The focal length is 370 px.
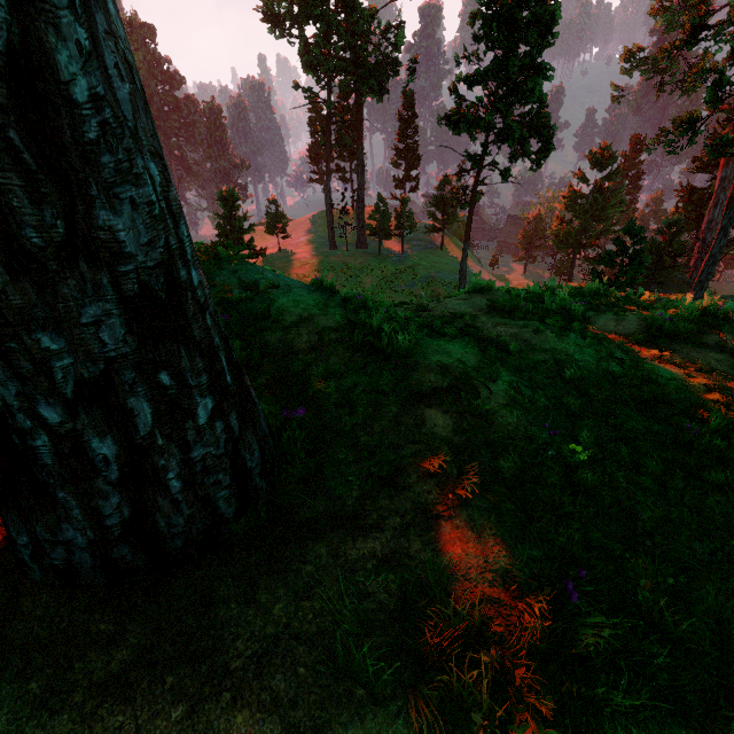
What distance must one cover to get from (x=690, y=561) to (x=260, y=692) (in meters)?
2.67

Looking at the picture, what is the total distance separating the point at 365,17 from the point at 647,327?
38.9 metres

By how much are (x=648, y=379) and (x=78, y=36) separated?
17.5 feet

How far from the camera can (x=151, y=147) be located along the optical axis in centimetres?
159

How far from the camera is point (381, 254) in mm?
41375

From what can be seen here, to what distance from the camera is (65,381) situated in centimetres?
152

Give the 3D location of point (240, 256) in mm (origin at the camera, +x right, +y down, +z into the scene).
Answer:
(-1805, -1576, 5227)

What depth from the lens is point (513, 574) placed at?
2.22m

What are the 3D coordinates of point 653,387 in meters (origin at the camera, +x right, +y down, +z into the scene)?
(3.20, 0.22, 4.11)

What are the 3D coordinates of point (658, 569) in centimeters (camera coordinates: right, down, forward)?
(183, 127, 229)

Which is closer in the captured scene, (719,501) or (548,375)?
(719,501)

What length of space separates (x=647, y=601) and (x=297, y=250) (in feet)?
152

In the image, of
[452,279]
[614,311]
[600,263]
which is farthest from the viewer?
[452,279]

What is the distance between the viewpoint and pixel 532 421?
3.20m

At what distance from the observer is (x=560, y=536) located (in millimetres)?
2361

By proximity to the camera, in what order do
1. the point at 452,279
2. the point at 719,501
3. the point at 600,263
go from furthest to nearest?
the point at 452,279
the point at 600,263
the point at 719,501

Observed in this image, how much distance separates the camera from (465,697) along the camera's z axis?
1.70 meters

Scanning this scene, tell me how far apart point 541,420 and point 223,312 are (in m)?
3.78

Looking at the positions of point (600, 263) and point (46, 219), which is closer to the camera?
point (46, 219)

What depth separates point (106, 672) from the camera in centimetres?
176

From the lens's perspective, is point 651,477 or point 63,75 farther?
point 651,477

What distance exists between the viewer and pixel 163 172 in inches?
65.6

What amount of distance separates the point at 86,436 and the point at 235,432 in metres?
0.73
